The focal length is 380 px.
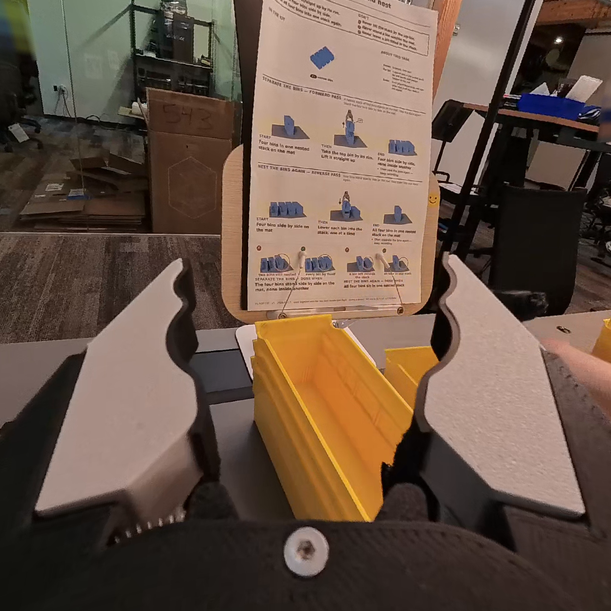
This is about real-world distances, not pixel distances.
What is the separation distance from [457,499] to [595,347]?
3.436 ft

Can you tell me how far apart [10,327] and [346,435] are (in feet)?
5.948

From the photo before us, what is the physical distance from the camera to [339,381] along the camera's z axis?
1.583 feet

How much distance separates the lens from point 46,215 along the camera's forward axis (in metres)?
2.564

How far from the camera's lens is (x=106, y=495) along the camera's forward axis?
0.063 meters

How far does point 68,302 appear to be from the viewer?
1920 millimetres

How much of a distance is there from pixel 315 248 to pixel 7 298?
1984 millimetres

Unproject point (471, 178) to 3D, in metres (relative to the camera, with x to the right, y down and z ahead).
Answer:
(0.925, -0.711, 2.033)

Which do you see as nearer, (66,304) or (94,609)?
(94,609)

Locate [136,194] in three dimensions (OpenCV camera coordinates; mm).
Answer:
(-1326, -887, 3003)

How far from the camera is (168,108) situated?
2386 millimetres

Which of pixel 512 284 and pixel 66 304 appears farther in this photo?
pixel 66 304

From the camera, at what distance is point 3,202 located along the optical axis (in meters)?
2.885

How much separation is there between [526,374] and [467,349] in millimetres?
13

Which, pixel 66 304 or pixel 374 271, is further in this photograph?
pixel 66 304

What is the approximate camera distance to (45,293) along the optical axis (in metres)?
1.963

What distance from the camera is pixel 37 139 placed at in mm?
4683
